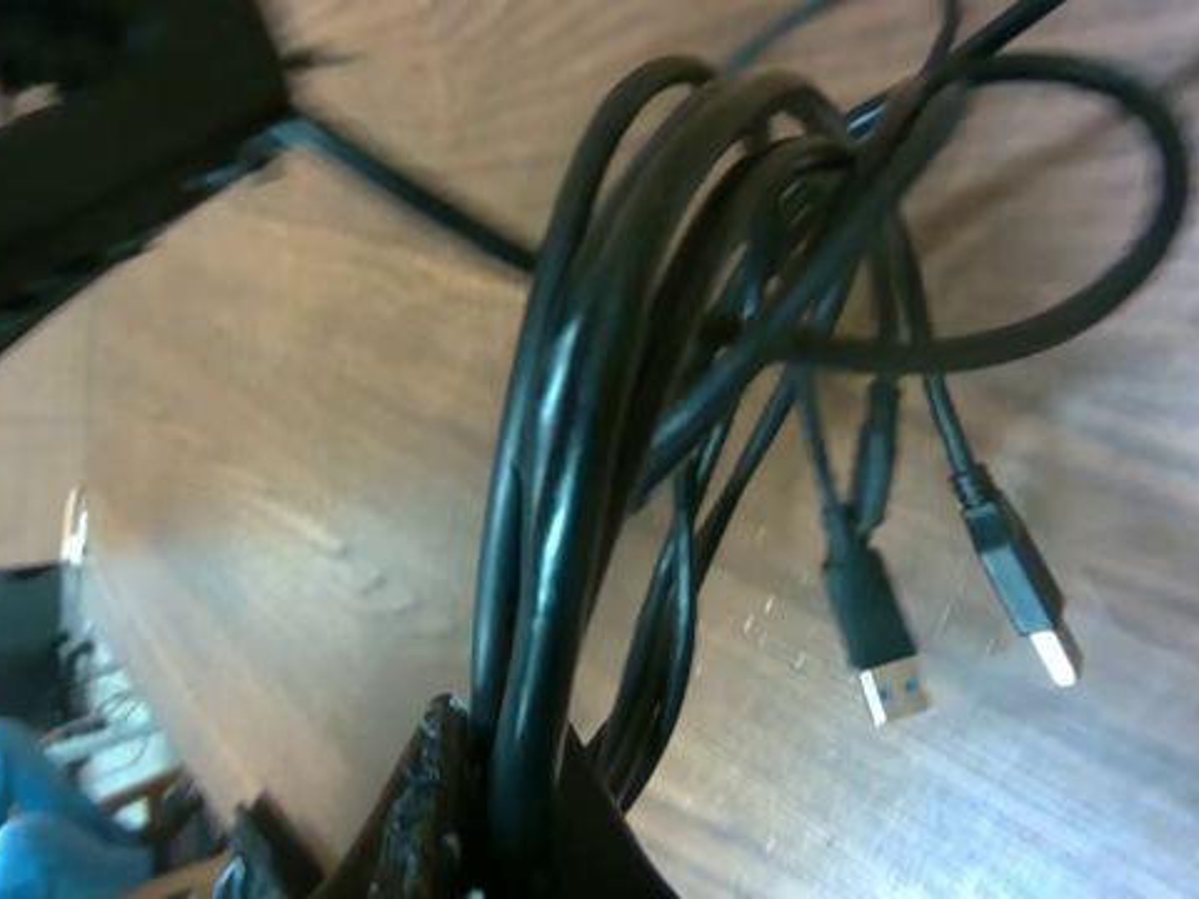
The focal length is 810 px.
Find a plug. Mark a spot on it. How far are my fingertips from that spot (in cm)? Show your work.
Where the fingertips would meet: pixel (518, 742), depth ≈ 9.5 cm
Plug: pixel (1030, 598), depth ≈ 20.1 cm
Forward = object depth − fingertip depth = 20.1 − 9.5 = 10.6 cm
Right of the fingertips ≈ 12.8 cm
Down from the fingertips ≈ 0.3 cm
Straight-line distance = √(forward² + right² + down²) = √(10.6² + 12.8² + 0.3²) = 16.6 cm
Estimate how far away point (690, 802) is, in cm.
28.7
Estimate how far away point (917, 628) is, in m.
0.229
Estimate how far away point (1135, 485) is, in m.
0.191
